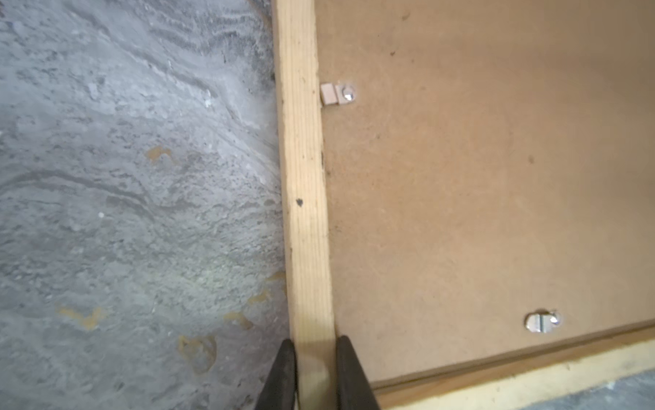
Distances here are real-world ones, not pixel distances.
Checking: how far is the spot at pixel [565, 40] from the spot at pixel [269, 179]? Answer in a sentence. The vector from the spot at pixel [565, 40] to the spot at pixel [269, 179] has a length of 165 mm.
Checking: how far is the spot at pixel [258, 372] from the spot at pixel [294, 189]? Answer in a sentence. The vector from the spot at pixel [258, 372] to the spot at pixel [294, 189] has a length of 74 mm.
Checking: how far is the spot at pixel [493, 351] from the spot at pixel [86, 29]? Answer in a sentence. The vector from the spot at pixel [493, 351] to the spot at pixel [86, 29] has a length of 212 mm.
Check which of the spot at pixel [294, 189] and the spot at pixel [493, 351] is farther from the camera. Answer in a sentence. Checking the spot at pixel [294, 189] against the spot at pixel [493, 351], the farther from the camera turns out to be the spot at pixel [493, 351].
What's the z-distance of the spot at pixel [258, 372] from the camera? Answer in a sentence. The spot at pixel [258, 372] has a depth from the camera of 100 mm.
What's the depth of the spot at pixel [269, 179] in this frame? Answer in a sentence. In this image, the depth of the spot at pixel [269, 179] is roughly 105 mm.
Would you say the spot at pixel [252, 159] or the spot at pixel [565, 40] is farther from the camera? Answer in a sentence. In this photo, of the spot at pixel [252, 159] and the spot at pixel [565, 40], the more distant one is the spot at pixel [565, 40].
